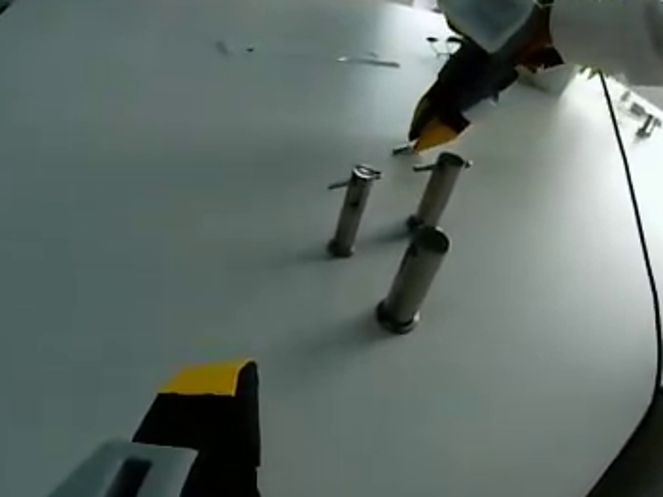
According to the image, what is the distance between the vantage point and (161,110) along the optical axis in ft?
1.135

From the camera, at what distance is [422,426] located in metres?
0.188

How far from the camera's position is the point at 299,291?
0.238 m

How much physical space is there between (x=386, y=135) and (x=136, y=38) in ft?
1.257

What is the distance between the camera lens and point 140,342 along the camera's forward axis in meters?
0.191

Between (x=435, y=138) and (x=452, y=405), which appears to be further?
(x=435, y=138)

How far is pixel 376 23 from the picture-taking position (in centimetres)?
81.1

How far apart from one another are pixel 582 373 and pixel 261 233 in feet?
0.767

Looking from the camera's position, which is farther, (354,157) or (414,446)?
(354,157)

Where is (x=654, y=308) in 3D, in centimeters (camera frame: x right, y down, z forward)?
(28.9, 6.8, 28.0)

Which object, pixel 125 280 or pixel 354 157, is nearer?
pixel 125 280

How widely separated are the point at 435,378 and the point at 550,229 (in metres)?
0.221

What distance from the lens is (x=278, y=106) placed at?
0.400 meters

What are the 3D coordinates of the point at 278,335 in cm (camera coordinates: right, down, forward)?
(-3.0, 4.7, 21.5)

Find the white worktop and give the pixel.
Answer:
(78, 167)

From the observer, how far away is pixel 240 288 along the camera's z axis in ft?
0.758

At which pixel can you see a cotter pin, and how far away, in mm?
(401, 150), 384 mm

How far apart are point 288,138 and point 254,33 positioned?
325mm

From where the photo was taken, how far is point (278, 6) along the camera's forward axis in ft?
2.390
